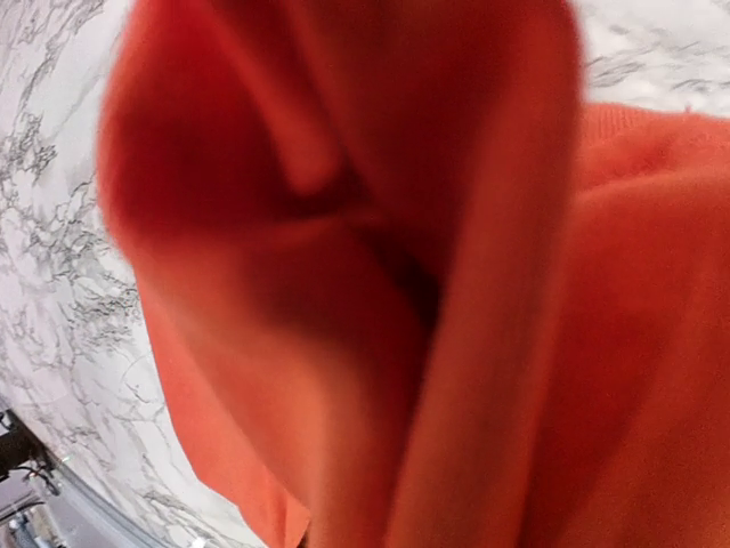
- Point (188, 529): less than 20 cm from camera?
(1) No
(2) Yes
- 1
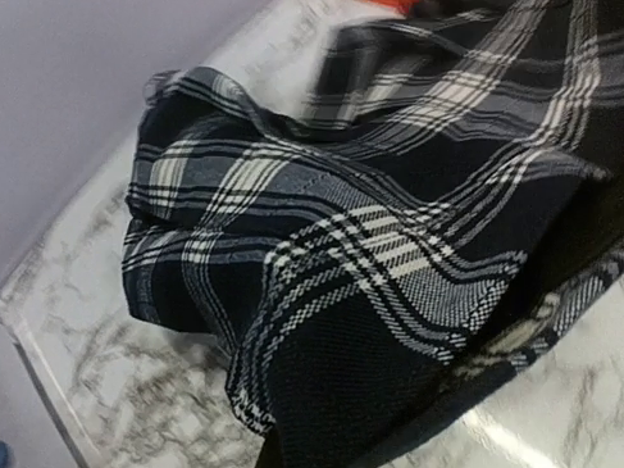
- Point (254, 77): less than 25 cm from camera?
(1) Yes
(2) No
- 2
